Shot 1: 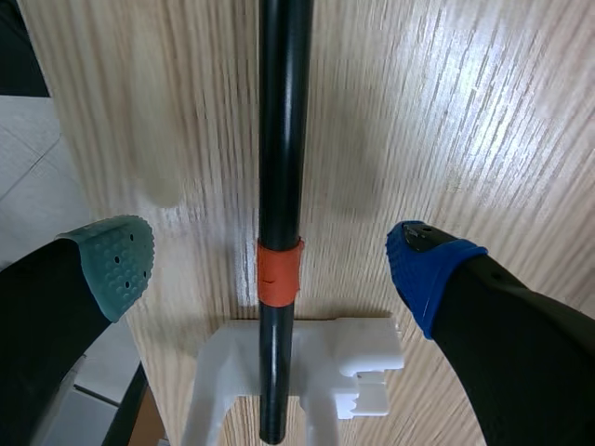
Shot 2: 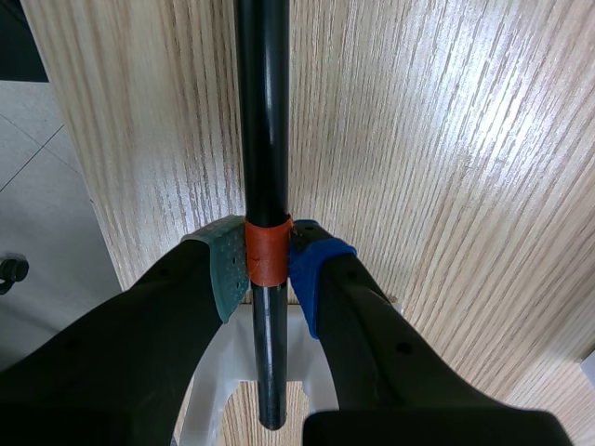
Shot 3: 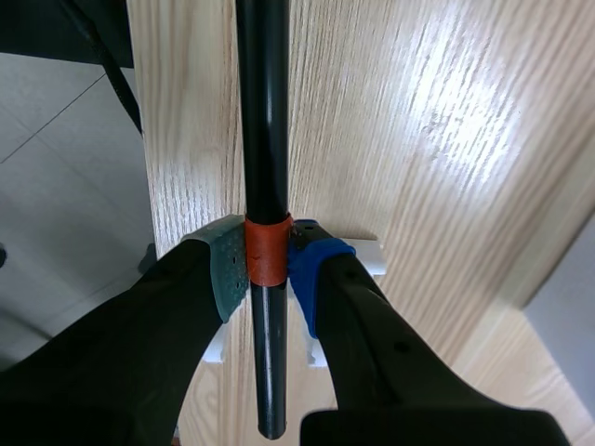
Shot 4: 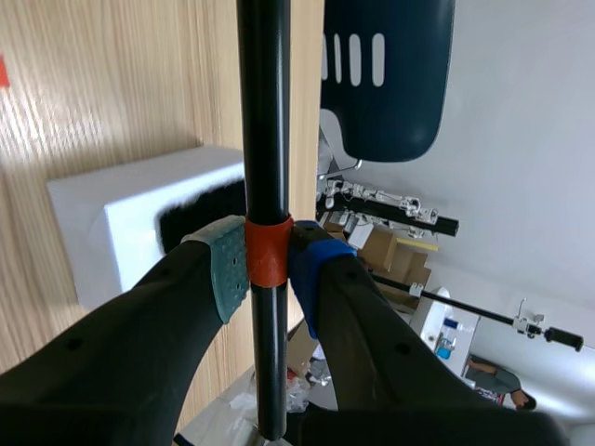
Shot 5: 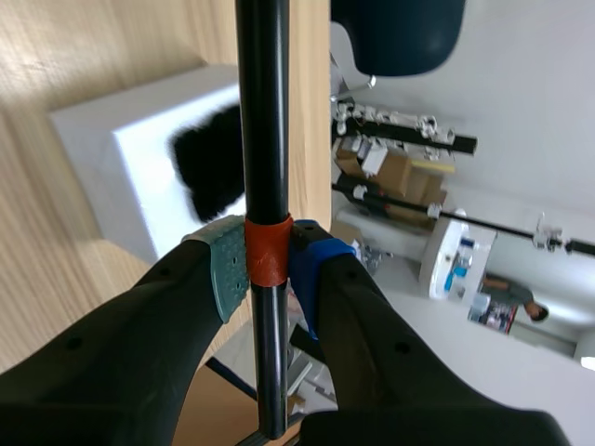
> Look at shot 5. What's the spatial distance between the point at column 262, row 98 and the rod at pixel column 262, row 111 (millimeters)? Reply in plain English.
Looks like 3 mm.
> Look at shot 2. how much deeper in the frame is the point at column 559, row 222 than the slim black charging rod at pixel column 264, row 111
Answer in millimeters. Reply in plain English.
The point at column 559, row 222 is farther by 48 mm.
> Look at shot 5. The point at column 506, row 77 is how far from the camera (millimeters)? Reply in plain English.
I'd say 1424 mm.
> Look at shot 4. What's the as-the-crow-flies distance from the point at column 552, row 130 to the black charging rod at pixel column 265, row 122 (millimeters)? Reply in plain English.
Roughly 1497 mm in a straight line.
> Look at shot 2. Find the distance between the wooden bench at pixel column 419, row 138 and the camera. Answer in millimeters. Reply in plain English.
111 mm, roughly.
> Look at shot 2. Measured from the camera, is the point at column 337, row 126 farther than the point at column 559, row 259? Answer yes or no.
No
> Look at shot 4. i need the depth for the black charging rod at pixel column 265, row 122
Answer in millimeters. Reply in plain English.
I'd estimate 98 mm.
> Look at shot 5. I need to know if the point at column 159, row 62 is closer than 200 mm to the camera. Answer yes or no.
No
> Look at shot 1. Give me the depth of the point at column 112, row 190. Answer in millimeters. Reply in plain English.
120 mm, roughly.
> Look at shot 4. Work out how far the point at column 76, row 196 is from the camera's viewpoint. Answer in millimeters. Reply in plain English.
Roughly 238 mm.
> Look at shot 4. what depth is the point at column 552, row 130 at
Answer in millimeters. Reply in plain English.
I'd estimate 1266 mm.
